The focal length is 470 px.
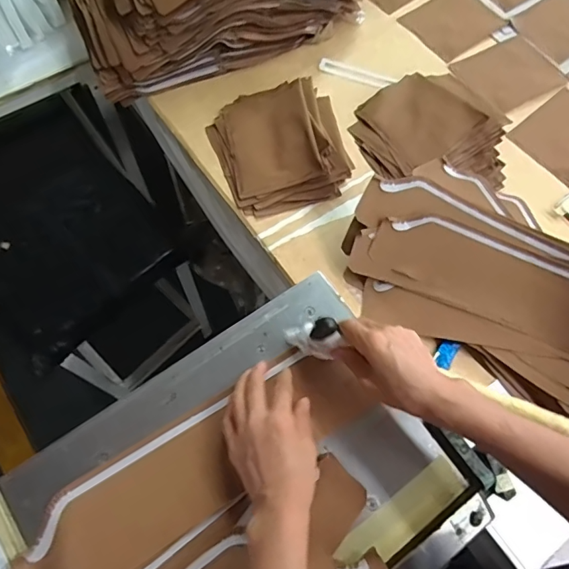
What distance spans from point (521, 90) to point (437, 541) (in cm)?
81.2

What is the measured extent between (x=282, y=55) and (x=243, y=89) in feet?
0.39

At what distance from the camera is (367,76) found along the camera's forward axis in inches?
34.74

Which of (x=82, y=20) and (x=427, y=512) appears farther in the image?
(x=82, y=20)

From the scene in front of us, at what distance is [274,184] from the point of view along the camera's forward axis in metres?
0.75

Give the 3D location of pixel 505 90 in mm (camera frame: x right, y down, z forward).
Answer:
(425, -374, 911)

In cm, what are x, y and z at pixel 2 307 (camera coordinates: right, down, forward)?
(-54.3, 4.5, 91.0)

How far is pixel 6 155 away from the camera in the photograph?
1637 millimetres

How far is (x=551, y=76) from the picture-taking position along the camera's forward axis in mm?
906

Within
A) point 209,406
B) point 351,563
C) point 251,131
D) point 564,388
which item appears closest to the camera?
point 351,563

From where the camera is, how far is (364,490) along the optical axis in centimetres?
47.4

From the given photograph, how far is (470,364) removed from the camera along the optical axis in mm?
671

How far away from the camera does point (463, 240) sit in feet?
2.17

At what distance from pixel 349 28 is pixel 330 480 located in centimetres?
87.0

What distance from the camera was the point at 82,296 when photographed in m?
0.89

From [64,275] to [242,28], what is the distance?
56.3cm

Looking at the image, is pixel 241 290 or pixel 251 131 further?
pixel 241 290

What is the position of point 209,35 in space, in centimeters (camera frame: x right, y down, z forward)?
(-13.0, -43.0, 81.6)

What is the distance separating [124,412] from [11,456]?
1081mm

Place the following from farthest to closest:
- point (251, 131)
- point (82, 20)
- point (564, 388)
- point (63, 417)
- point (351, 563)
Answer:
1. point (63, 417)
2. point (82, 20)
3. point (251, 131)
4. point (564, 388)
5. point (351, 563)

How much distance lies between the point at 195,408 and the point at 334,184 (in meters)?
0.42

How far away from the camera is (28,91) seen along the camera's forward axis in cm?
95.3

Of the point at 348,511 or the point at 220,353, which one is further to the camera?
the point at 220,353
